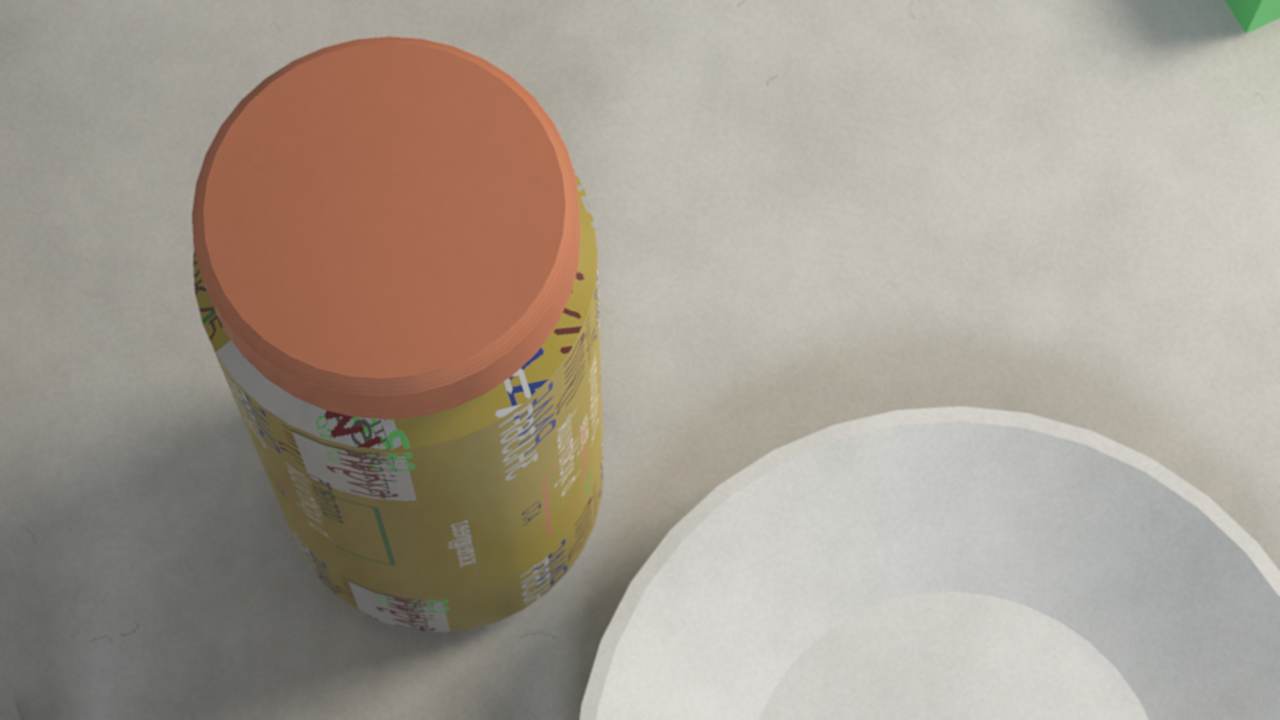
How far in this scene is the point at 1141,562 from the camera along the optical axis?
1.732 ft

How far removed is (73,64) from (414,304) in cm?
19.6

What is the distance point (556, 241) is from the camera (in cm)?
40.9

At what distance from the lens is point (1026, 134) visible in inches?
22.49

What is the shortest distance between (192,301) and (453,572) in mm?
101

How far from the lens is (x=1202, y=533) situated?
1.716 ft

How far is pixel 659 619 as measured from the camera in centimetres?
51.9

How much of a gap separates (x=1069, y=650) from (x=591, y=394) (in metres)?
0.122

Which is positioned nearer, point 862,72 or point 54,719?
point 54,719

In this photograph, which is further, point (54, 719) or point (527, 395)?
point (54, 719)

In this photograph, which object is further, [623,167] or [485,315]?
[623,167]

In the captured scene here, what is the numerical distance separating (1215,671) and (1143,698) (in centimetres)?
1.5

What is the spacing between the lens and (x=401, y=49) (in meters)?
0.419

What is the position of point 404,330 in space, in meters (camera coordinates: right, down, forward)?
(-0.034, -0.004, 0.405)

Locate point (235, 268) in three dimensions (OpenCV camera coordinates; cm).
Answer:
(-5.9, -1.3, 40.8)

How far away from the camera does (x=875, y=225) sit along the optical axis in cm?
56.5

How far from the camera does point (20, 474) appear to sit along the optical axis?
1.794ft

